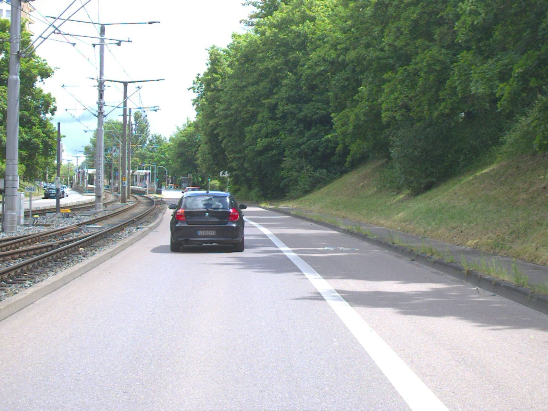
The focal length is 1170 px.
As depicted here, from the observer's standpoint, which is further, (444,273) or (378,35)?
(378,35)

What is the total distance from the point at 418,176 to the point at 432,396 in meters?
39.1

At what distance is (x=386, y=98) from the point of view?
5572cm

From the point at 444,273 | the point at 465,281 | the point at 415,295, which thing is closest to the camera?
the point at 415,295

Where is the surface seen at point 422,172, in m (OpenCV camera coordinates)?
(5.83, -1.30, 46.04)

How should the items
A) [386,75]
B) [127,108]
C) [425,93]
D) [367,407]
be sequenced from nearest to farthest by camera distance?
[367,407], [425,93], [386,75], [127,108]

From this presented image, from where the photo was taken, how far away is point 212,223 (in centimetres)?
2599

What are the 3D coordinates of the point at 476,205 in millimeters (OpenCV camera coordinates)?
(6022, 3, 34998)

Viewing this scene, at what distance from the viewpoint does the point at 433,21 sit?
1783 inches

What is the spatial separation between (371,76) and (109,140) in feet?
50.5

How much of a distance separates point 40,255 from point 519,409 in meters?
18.2

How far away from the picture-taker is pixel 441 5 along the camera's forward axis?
149 feet

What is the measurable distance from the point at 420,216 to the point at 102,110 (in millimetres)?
33398

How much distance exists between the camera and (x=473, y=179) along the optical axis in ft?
138

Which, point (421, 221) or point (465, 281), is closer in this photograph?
point (465, 281)

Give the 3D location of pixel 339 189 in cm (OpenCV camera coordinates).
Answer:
(432, -106, 7772)

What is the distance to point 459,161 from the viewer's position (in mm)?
45901

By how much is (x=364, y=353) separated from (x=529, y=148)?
3017 centimetres

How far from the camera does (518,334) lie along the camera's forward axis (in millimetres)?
12361

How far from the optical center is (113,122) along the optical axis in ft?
220

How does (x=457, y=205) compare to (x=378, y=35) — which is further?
(x=378, y=35)

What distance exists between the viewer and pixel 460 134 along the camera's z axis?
5115cm

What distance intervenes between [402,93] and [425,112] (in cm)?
197
